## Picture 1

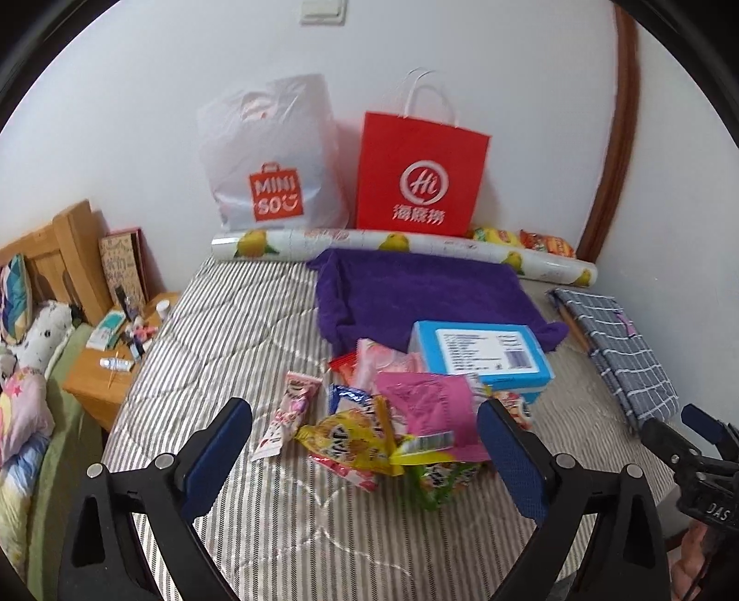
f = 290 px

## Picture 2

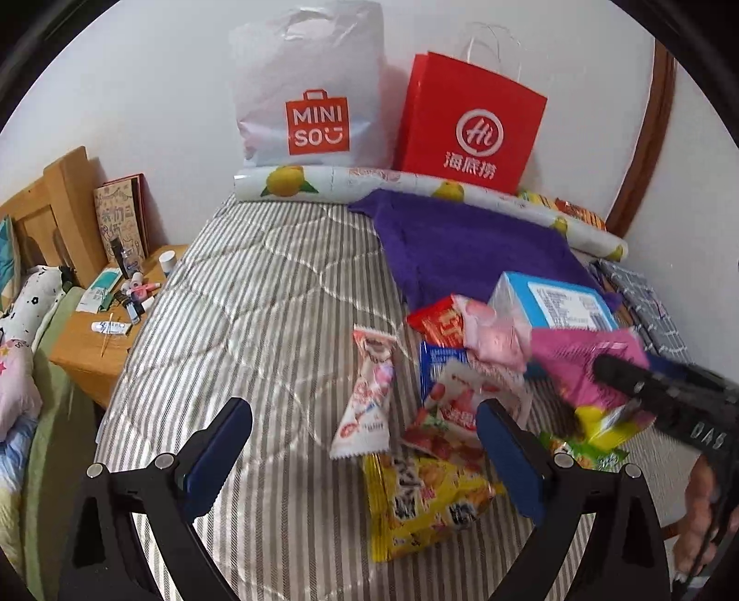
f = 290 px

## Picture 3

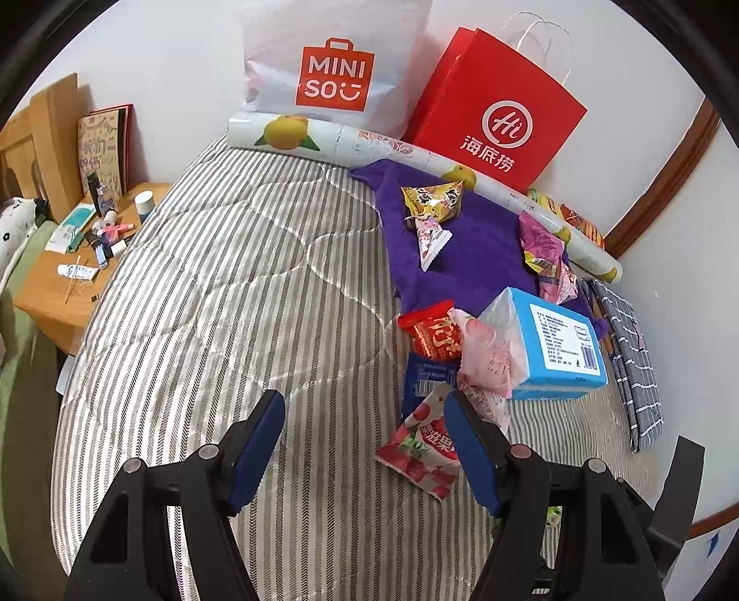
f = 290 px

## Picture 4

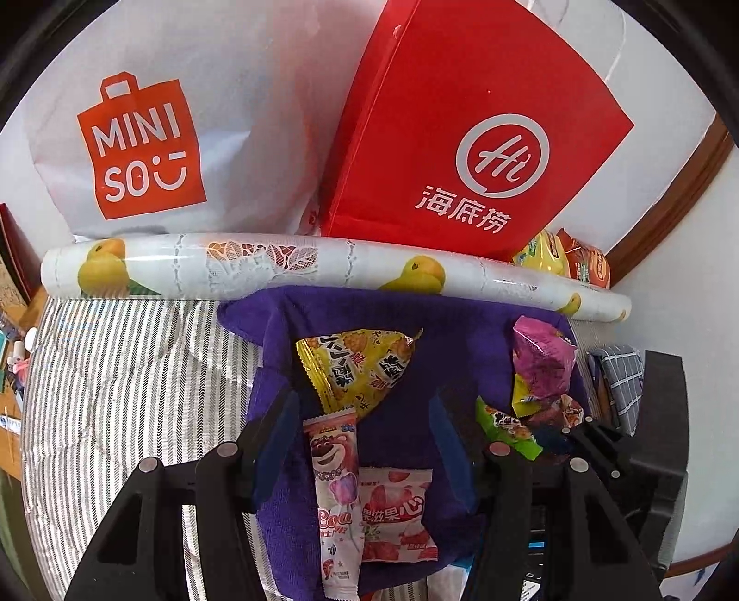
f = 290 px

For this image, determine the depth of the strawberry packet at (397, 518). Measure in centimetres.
Approximately 13.8 cm.
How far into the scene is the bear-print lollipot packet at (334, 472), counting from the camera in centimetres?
Approximately 13.5 cm.
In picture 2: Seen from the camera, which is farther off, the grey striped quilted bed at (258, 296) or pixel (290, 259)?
Pixel (290, 259).
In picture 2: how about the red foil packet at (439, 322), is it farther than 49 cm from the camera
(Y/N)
N.
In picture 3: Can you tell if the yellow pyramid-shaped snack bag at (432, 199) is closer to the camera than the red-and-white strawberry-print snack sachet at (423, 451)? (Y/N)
N.
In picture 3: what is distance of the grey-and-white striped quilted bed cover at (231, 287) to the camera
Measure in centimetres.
Approximately 20.8 cm.
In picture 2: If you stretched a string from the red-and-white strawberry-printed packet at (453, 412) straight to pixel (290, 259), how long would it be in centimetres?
Approximately 23.1 cm.
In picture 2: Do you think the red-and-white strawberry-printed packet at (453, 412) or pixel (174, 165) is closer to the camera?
The red-and-white strawberry-printed packet at (453, 412).
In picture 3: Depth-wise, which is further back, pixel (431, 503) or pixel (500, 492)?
Pixel (431, 503).
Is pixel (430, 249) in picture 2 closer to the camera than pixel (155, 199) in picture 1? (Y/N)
Y.
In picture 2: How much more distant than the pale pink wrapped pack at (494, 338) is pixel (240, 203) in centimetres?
Approximately 19.3 cm.
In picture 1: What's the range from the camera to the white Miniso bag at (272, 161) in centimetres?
Approximately 40.2 cm.
